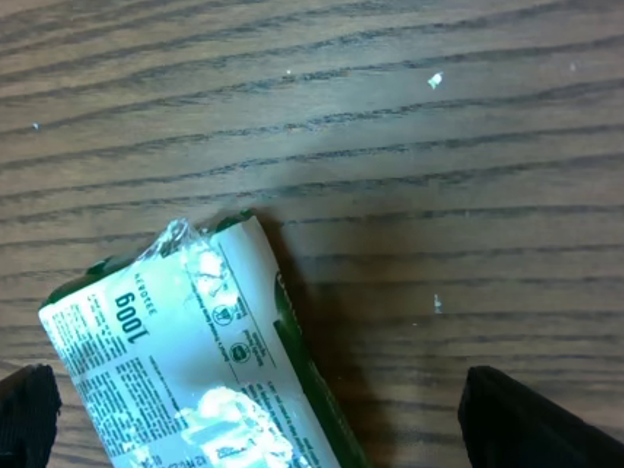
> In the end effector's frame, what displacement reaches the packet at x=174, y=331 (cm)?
left: 1.7 cm, up: 0.5 cm, forward: 1.3 cm
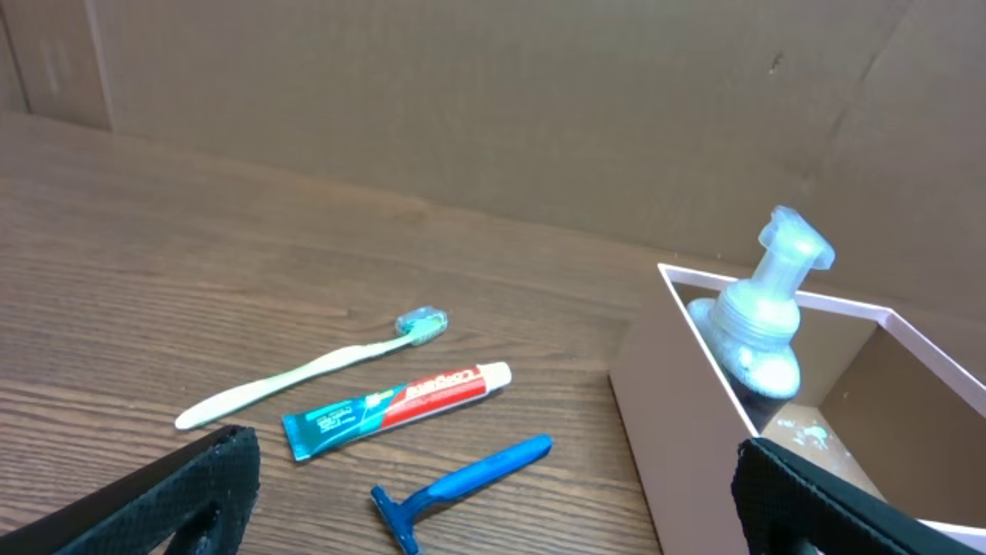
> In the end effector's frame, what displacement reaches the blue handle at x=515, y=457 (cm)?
right: 1.3 cm, down: 15.0 cm, forward: 14.6 cm
